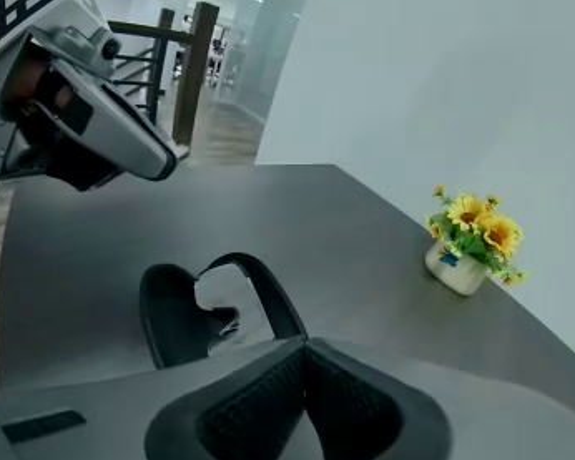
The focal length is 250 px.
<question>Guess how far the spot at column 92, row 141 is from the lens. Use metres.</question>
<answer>0.13 meters</answer>
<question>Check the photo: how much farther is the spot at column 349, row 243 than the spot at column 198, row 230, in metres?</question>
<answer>0.10 meters</answer>
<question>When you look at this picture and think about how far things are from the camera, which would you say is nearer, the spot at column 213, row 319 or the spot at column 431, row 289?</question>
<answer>The spot at column 213, row 319</answer>
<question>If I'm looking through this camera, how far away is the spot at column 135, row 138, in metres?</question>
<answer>0.14 meters</answer>
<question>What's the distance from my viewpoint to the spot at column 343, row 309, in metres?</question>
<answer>0.33 meters</answer>
